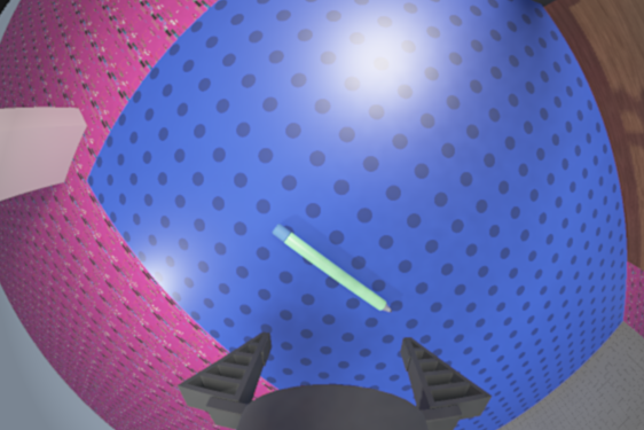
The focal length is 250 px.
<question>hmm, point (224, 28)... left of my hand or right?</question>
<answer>left</answer>
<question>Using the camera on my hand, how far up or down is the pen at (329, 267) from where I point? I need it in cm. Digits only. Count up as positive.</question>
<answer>0.5</answer>
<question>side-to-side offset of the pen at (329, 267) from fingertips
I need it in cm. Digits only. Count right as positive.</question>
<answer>-0.8</answer>
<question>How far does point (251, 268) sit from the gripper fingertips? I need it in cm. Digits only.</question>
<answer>12.9</answer>
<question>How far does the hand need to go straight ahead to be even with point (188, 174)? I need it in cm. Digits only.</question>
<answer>9.7</answer>
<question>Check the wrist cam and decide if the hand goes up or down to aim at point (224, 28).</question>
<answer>up</answer>
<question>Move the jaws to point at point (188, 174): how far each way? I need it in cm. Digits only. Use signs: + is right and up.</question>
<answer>-13.2, 8.6</answer>
